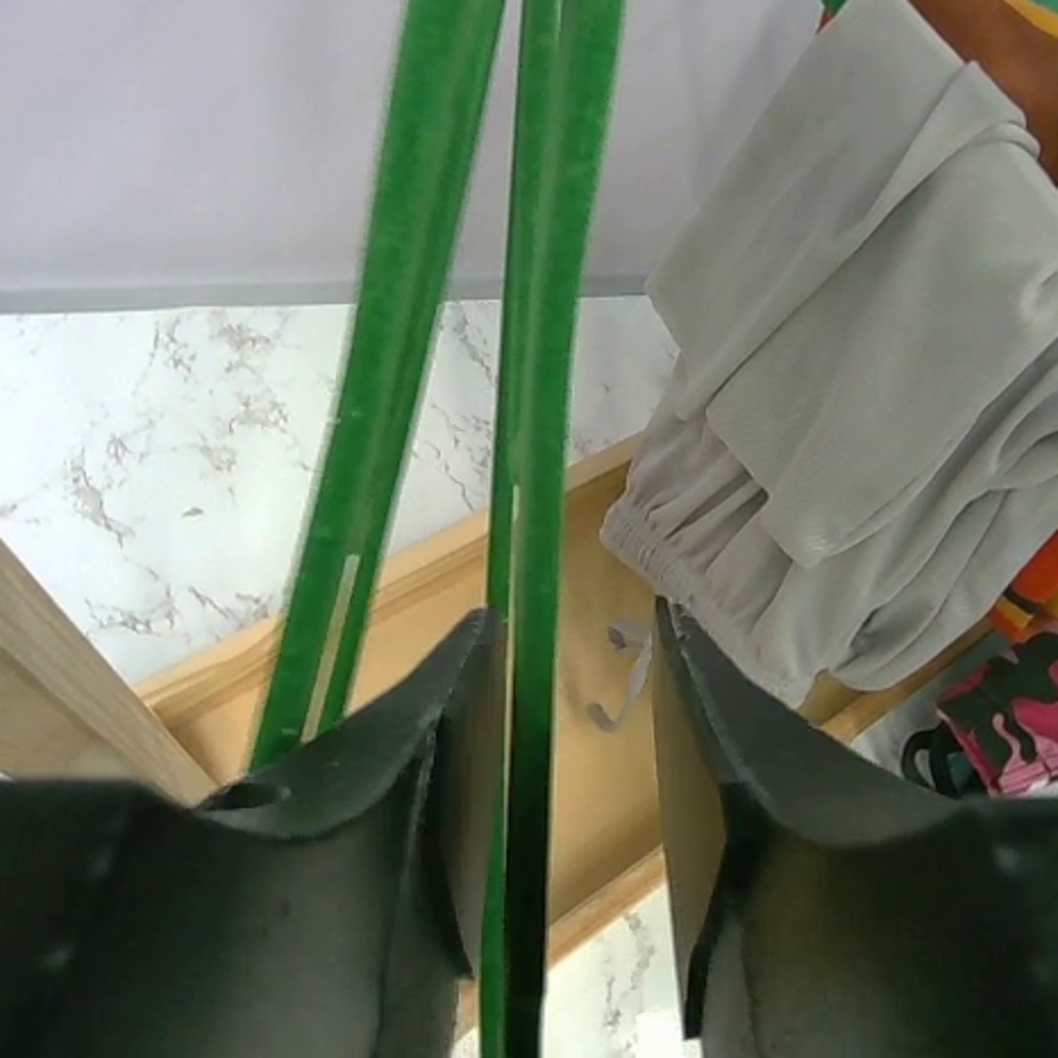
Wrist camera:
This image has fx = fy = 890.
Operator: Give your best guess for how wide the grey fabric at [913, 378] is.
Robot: 18.5 cm
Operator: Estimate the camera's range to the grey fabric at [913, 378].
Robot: 28.3 cm
